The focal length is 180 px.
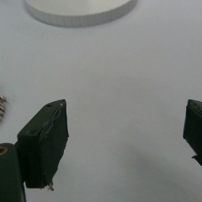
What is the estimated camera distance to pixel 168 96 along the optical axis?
16.6 centimetres

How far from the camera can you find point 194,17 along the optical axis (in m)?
0.236

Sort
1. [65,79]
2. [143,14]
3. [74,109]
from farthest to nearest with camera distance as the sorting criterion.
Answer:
[143,14] > [65,79] > [74,109]

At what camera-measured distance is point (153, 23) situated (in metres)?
0.232

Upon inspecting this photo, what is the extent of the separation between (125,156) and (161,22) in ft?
0.604

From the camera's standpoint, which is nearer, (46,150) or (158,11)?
(46,150)

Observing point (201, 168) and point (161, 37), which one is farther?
point (161, 37)

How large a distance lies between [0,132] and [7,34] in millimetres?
138

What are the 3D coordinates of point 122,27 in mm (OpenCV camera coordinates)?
(27, -93, 230)

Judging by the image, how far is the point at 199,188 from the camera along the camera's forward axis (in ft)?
0.399

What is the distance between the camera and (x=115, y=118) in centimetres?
15.7

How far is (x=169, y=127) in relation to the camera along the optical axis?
0.149 m

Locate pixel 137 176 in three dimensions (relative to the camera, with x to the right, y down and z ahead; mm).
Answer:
(26, 54, 129)

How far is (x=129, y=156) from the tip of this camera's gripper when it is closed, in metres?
0.044

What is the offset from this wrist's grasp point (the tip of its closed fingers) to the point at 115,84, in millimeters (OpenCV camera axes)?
(0, -22, 66)

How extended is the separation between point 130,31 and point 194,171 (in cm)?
17.0

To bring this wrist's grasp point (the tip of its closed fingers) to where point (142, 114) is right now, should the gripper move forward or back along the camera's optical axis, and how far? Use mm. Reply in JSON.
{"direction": "forward", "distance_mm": 46}

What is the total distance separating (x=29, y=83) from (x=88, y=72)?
5.9 centimetres

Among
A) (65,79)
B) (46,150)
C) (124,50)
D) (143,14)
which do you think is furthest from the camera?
(143,14)

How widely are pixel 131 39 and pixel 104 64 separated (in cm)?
5.3

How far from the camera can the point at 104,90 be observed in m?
0.174

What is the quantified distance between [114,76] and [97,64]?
0.084 feet

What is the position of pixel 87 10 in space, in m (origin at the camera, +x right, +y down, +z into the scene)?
(-0.017, -0.119, 0.240)

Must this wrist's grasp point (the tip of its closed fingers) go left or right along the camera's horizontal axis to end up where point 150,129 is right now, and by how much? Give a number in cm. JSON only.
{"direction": "right", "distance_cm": 2.6}

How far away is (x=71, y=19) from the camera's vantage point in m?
0.231

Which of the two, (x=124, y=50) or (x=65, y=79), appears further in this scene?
(x=124, y=50)

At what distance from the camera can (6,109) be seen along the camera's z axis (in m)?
0.168
